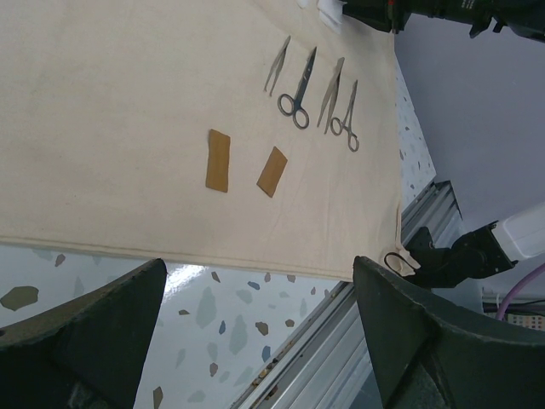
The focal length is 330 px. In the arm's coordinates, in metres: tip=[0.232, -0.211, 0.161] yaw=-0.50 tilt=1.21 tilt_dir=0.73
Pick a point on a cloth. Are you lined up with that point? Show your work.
Cloth: at (116, 89)
Where the gripper would land if lowered vertically: (138, 272)
Error right in the image ≈ -0.033 m
Error up in the image ≈ 0.145 m
Image right, in the arm's axes = (cos(yaw), sin(yaw)) = (cos(-0.50), sin(-0.50)) = (0.878, -0.479)
Image up, in the arm's axes = (-sin(yaw), cos(yaw)) = (0.479, 0.878)
Move = error right × image right + error up × image up = -0.033 × (0.878, -0.479) + 0.145 × (0.479, 0.878) = (0.040, 0.143) m
New position = tip + move = (0.232, -0.211) + (0.040, 0.143) = (0.272, -0.068) m
Distance to move = √(0.040² + 0.143²) = 0.148 m
Lined up (within 0.02 m)? 0.148 ≥ 0.02, so no
